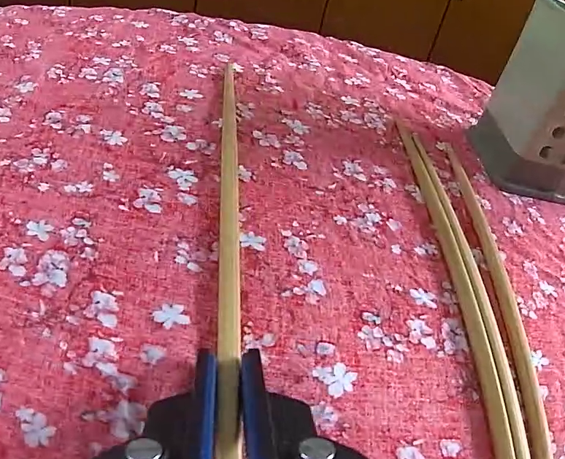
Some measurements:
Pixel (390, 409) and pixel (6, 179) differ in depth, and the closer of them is pixel (390, 409).
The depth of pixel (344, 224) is 182 millimeters.
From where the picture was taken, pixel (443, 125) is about 263 millimeters away.
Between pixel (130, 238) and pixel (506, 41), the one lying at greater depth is pixel (506, 41).
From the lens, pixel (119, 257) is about 146 millimeters away.
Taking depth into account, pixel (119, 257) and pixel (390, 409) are 103 millimeters apart.
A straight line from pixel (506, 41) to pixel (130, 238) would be 1565 millimeters long.
